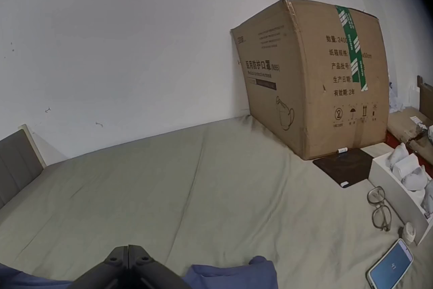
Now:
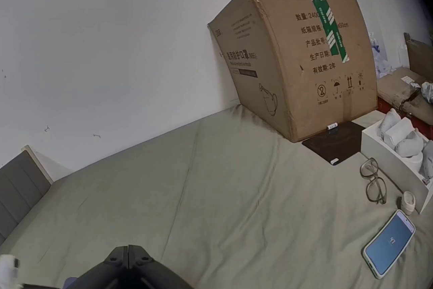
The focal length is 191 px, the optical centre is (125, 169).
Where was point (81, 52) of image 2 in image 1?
[97, 36]
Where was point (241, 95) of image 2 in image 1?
[252, 106]
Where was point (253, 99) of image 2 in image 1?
[265, 112]
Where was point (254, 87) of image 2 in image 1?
[270, 100]
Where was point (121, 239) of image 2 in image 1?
[120, 236]
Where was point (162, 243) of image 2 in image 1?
[166, 246]
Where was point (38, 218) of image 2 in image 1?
[27, 202]
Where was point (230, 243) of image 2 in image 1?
[241, 253]
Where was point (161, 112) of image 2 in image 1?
[169, 110]
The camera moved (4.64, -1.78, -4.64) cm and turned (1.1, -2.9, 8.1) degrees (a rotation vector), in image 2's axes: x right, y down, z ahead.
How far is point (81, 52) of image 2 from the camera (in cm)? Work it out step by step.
Same point in image 1: (97, 36)
Lens distortion: too large to triangulate
Depth ≈ 101.7 cm
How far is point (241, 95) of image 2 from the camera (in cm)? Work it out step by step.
Same point in image 1: (252, 106)
Lens distortion: too large to triangulate
Depth ≈ 88.4 cm
